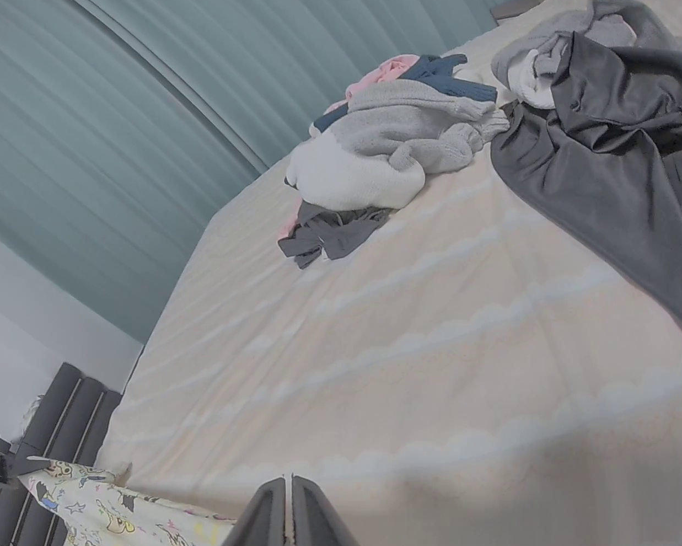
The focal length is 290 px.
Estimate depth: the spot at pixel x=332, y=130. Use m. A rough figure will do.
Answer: About 0.34 metres from the camera.
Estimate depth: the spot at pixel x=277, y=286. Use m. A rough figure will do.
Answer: About 0.38 metres from the camera.
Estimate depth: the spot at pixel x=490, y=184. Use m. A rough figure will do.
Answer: About 0.28 metres from the camera.
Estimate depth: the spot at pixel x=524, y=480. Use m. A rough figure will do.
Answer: About 0.10 metres from the camera.
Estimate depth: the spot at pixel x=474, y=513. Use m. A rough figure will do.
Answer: About 0.10 metres from the camera.
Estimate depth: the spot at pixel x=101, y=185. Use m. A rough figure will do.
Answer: About 1.21 metres from the camera.
